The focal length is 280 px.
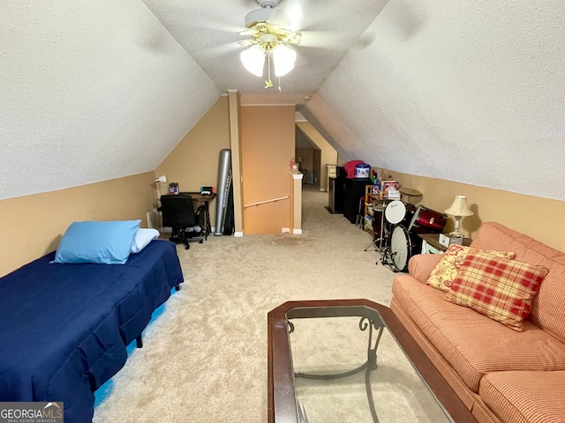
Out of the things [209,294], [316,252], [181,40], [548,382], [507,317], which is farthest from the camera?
[316,252]

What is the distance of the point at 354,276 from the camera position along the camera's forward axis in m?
3.28

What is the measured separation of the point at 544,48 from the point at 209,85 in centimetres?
345

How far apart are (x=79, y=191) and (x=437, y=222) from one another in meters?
3.77

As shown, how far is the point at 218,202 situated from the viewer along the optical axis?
4.79m

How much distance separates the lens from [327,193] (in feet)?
30.3

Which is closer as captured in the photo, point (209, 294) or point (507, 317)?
point (507, 317)

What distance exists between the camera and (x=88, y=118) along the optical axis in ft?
7.43

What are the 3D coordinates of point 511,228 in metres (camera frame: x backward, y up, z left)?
(-2.34, -0.14, -1.88)

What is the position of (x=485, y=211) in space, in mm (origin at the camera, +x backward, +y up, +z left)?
(-2605, 4, -1862)

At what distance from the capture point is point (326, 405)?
61.9 inches

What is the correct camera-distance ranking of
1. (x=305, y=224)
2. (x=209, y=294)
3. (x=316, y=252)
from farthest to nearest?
(x=305, y=224), (x=316, y=252), (x=209, y=294)

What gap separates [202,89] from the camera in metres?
3.73

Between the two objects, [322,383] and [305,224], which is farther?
[305,224]

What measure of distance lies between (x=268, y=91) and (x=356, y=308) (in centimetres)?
371

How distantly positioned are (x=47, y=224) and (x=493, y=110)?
3.58 m

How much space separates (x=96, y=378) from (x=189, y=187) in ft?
12.1

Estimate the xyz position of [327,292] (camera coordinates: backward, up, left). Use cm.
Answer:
(-294, -84, -46)

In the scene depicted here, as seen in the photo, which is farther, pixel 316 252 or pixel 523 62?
pixel 316 252

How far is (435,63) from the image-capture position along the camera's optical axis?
1937mm

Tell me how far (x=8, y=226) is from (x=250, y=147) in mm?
3972

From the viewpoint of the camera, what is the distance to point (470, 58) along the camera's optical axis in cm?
167

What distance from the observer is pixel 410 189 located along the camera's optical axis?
380cm
